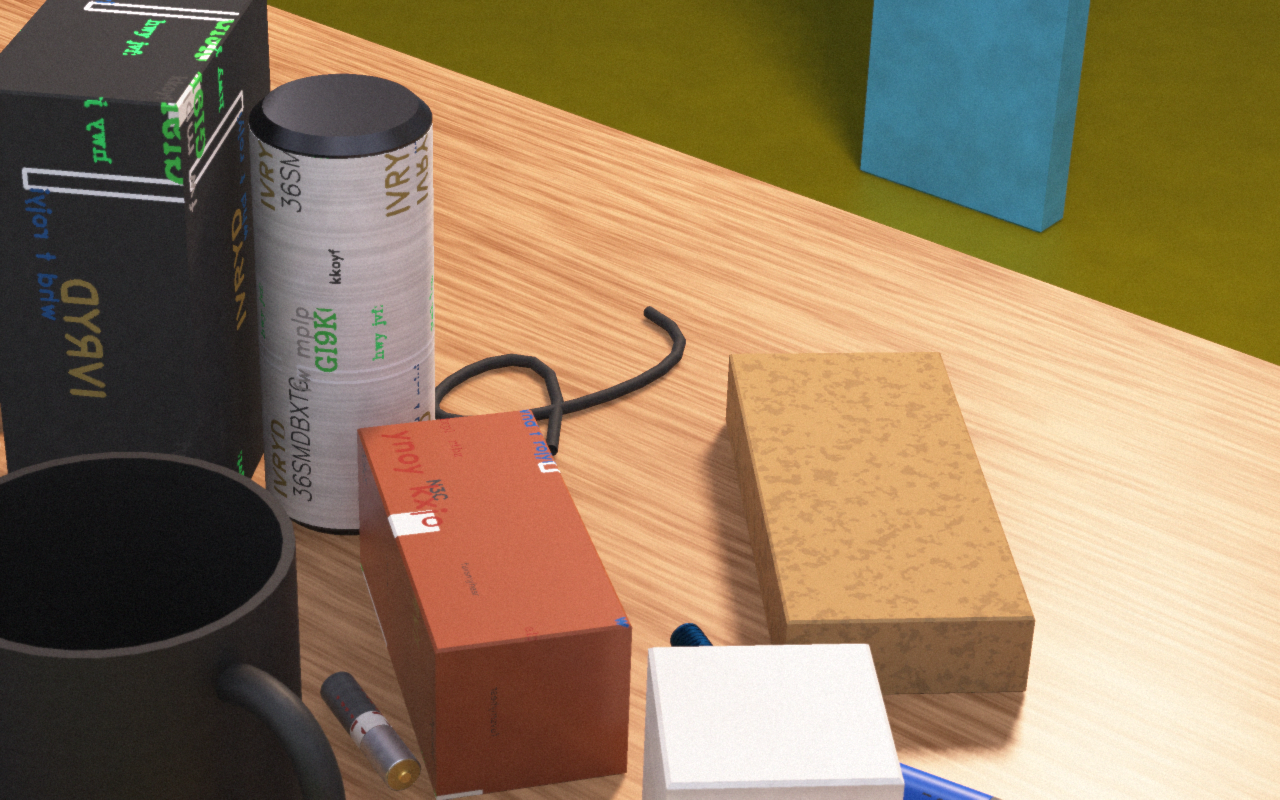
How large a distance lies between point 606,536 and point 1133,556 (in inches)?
6.41

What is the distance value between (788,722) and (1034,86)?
248.4 cm

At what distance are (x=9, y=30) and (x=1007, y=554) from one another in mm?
578

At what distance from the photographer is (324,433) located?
2.564ft

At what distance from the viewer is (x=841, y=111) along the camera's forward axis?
3414 millimetres

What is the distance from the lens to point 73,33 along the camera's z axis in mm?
749

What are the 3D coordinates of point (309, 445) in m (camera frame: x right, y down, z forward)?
(-0.099, 0.014, 0.785)

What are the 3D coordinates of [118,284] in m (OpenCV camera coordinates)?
(-0.147, -0.033, 0.738)

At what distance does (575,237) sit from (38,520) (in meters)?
0.351

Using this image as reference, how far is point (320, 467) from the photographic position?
2.585 ft

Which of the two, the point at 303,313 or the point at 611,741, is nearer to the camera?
the point at 611,741

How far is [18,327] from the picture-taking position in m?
0.749

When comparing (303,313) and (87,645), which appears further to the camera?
(303,313)

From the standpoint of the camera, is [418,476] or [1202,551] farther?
[1202,551]

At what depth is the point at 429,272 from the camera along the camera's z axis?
777 mm

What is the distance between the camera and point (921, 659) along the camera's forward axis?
2.415 feet

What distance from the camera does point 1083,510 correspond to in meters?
0.830
